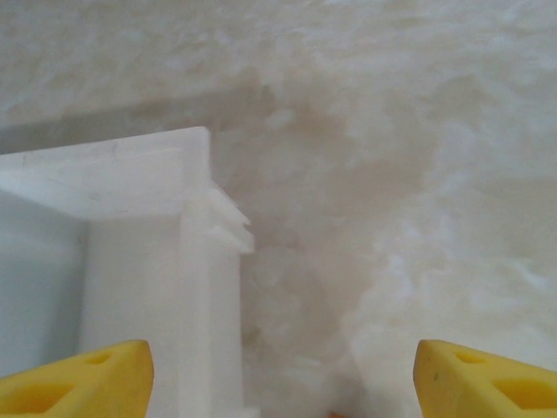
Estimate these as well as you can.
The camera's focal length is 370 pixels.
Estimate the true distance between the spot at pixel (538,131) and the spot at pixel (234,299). 18.8 cm
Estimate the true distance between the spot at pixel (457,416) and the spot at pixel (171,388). 16.7 cm
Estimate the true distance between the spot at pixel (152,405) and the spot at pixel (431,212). 18.4 cm
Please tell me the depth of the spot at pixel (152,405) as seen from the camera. 19.8 cm
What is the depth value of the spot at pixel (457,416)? 7.2 cm
